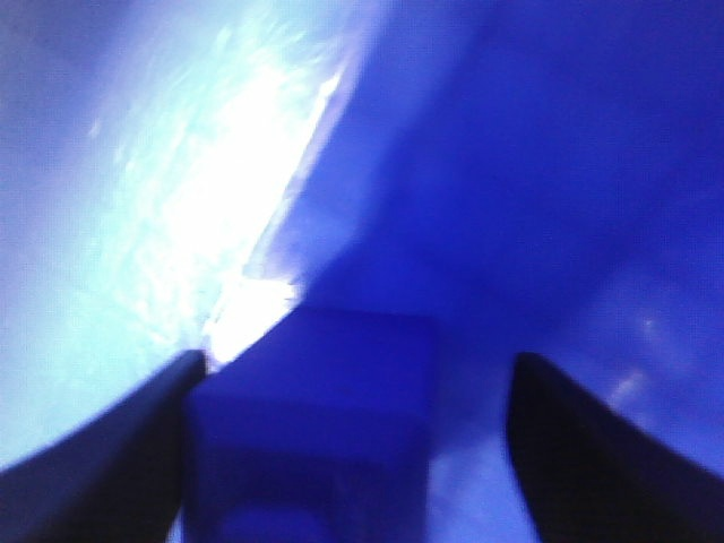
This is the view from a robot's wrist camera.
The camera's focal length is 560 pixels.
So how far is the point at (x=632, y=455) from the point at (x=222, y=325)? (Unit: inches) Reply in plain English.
The direct distance between the point at (x=632, y=455) and the point at (x=222, y=325) works out to 5.2 in.
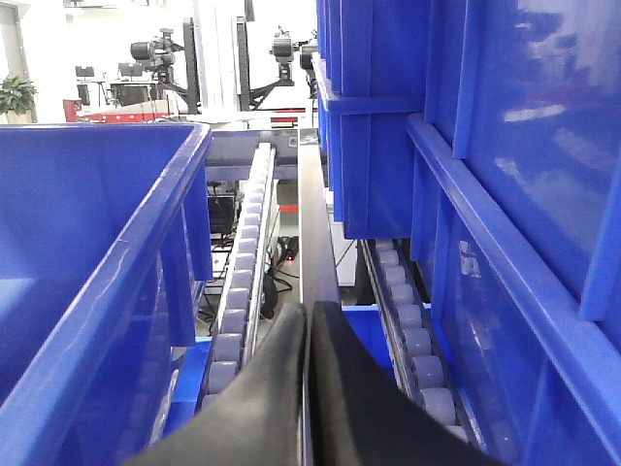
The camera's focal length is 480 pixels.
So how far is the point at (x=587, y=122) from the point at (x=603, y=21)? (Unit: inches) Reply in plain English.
The direct distance between the point at (x=587, y=122) and the point at (x=603, y=21) works out to 1.6 in.
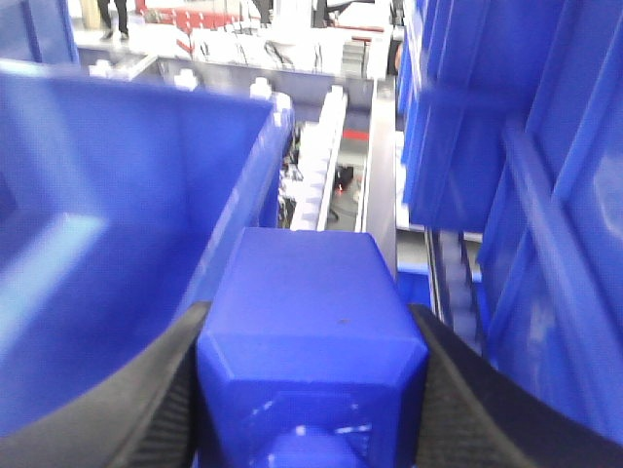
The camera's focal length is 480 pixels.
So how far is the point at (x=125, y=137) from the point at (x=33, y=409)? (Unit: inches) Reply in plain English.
The direct distance between the point at (x=125, y=137) and the point at (x=33, y=409) works out to 10.1 in.
